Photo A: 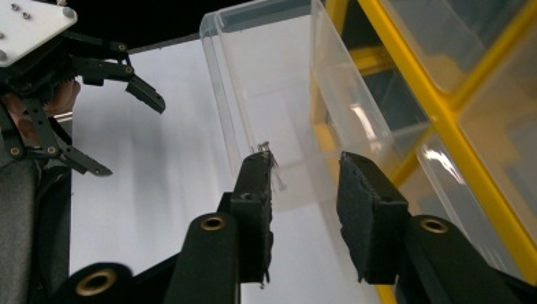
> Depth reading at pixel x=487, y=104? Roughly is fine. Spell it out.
eleven centimetres
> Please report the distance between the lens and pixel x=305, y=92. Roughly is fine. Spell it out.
forty-one centimetres
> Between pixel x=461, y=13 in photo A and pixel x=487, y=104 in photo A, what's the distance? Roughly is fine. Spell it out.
four centimetres
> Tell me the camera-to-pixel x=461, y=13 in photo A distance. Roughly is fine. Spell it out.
eleven centimetres
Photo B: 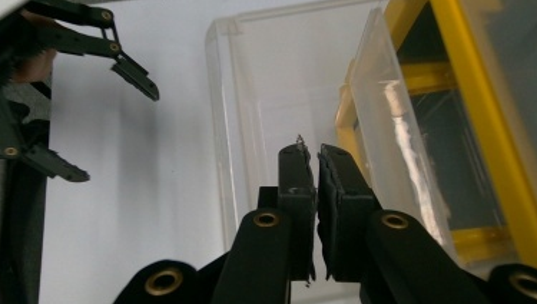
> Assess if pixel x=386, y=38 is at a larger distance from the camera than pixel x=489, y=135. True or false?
true
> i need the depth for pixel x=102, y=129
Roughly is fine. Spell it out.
thirty-five centimetres
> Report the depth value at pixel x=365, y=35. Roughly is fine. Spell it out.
sixteen centimetres
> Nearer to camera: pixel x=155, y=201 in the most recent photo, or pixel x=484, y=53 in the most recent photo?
pixel x=484, y=53 in the most recent photo
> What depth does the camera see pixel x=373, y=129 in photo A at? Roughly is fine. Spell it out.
seventeen centimetres
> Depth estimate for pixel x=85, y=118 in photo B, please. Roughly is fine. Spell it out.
thirty-five centimetres
